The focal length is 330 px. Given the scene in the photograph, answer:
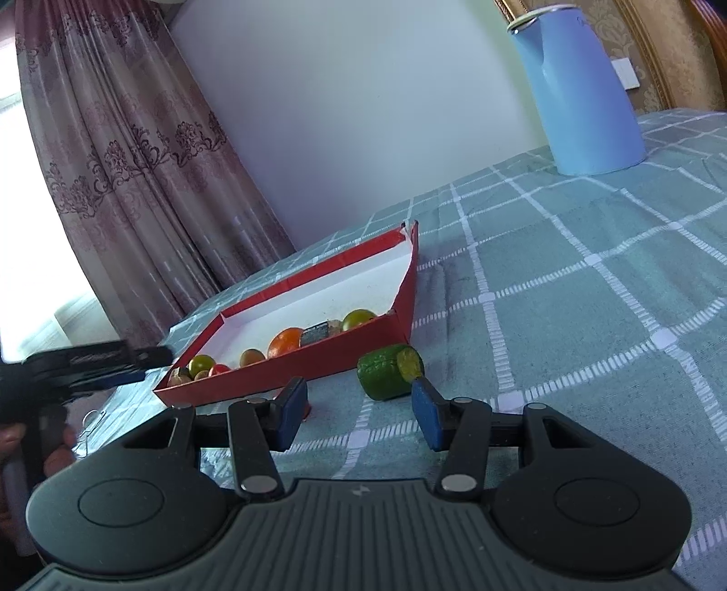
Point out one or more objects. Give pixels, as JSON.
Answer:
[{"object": "tray", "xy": [355, 355]}]

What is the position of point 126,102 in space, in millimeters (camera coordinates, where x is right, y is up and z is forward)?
(-907, 780, 920)

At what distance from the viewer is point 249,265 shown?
1.389 m

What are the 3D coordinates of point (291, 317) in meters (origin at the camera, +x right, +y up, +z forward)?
(-0.083, -0.018, 0.413)

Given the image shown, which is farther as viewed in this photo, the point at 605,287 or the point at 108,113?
the point at 108,113

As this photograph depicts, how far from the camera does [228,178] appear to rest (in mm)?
1326

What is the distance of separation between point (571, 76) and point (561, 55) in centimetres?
2.9

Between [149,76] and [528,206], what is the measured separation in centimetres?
160.6

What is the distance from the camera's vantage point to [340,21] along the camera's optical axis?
88.7cm

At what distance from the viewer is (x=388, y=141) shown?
43.28 inches

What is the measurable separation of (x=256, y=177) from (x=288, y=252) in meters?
0.375

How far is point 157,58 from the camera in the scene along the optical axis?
106.1 cm

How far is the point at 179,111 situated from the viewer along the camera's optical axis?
1.157 meters

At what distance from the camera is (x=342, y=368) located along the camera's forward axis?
25.6 centimetres

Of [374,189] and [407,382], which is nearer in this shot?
[407,382]

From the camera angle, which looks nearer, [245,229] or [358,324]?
[358,324]

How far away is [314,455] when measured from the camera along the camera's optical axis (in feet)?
0.626

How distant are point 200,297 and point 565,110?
3.798 feet
